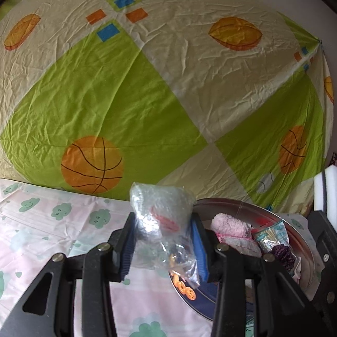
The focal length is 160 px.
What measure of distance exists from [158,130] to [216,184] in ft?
0.669

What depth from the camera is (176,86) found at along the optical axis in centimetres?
27.7

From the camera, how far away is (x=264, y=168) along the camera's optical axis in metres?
0.394

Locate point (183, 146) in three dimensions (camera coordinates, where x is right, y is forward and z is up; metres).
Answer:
(0.031, 0.331, 0.046)

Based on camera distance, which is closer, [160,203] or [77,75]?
[160,203]

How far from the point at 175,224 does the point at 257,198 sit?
41.9cm

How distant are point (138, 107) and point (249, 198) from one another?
1.248ft

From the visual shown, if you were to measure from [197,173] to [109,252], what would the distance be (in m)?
0.322

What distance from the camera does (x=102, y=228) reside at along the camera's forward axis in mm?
269

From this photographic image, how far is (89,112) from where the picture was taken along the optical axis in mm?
267

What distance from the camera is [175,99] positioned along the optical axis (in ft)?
0.935

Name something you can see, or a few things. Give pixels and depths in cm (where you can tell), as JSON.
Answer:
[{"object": "purple scrunchie", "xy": [283, 255], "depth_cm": 16.5}, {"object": "cotton swab packet", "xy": [270, 236], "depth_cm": 23.0}, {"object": "pink fluffy cloth", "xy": [230, 228], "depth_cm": 23.9}, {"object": "pink tablecloth", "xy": [25, 233]}, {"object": "round metal tin", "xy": [240, 203], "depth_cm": 34.1}]

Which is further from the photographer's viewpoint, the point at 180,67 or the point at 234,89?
the point at 234,89

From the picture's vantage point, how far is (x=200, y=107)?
301 millimetres

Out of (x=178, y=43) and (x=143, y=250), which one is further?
(x=178, y=43)

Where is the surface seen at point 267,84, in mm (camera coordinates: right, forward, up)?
(248, 299, 212)

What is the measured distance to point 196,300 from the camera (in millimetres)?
137

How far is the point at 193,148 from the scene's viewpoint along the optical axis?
13.32 inches
